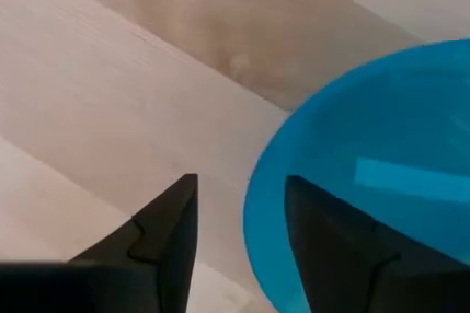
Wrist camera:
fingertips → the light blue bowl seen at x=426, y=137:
74 mm
